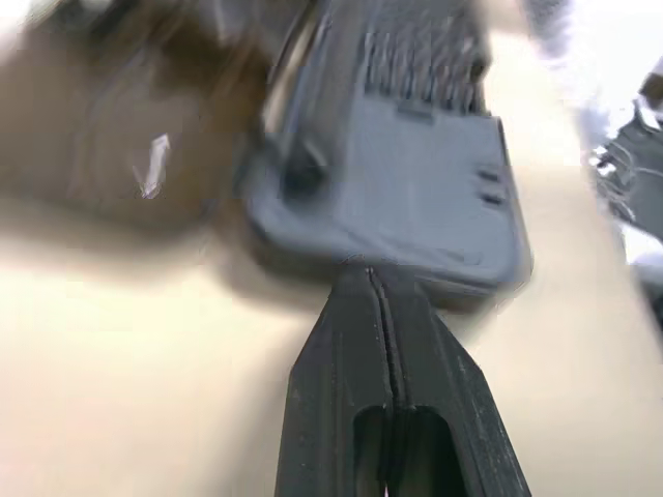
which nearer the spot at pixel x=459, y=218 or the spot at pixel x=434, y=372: the spot at pixel x=434, y=372
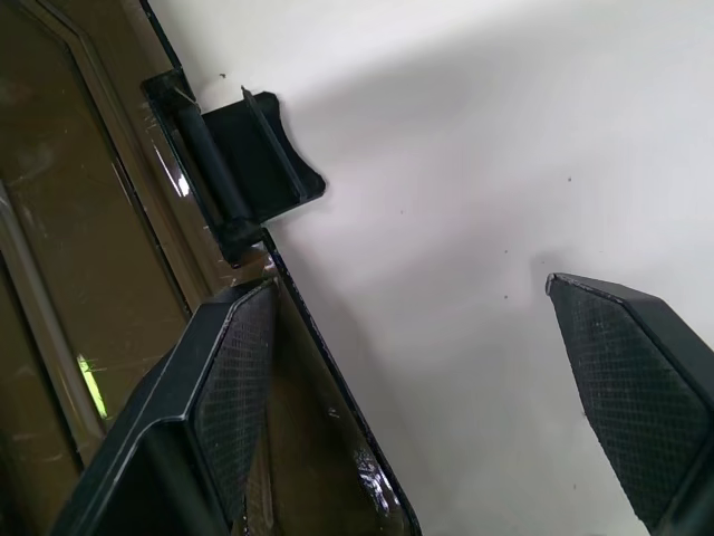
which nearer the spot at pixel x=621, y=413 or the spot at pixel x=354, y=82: the spot at pixel x=621, y=413
